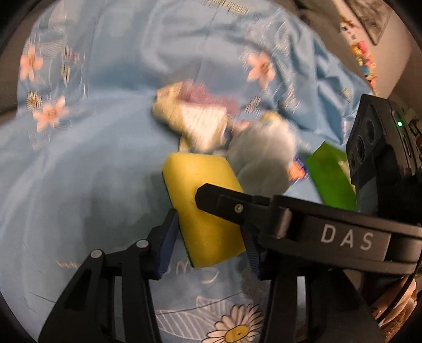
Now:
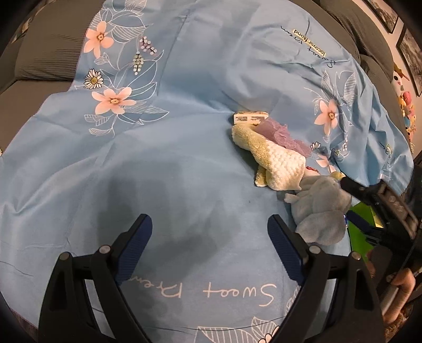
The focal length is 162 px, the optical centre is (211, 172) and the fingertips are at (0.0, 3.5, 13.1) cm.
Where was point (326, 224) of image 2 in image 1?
[263, 172]
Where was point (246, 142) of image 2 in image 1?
[162, 112]
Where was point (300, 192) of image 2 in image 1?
[232, 146]
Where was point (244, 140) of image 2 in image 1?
[160, 110]
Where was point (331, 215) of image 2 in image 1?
[266, 161]
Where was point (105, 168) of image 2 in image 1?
[44, 175]
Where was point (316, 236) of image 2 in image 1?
[256, 188]
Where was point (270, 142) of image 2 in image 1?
[184, 103]
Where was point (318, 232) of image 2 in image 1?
[257, 183]
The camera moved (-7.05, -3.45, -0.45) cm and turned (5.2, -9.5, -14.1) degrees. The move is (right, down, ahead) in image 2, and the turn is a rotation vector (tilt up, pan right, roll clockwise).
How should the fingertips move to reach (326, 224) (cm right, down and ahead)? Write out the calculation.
Same point in image 1: (263, 172)
Lens distortion: too large to triangulate
Estimated depth ≈ 16.7 cm
Right of the camera ≈ 15.2 cm
Down from the camera ≈ 6.9 cm
Offset = (right, down, depth) − fingertips = (15.2, 6.9, 16.7) − (0.0, 3.5, 13.1) = (15.2, 3.4, 3.6) cm
Would the fingertips close on that exact spot? no
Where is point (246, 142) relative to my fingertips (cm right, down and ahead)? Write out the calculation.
Same point in image 1: (162, 112)
Lens distortion: too large to triangulate
Estimated depth ≈ 25.6 cm
Right of the camera ≈ 5.7 cm
Down from the camera ≈ -4.9 cm
Offset = (right, down, depth) − fingertips = (5.7, -4.9, 25.6) − (0.0, 3.5, 13.1) = (5.7, -8.4, 12.5) cm
Would the fingertips close on that exact spot? no
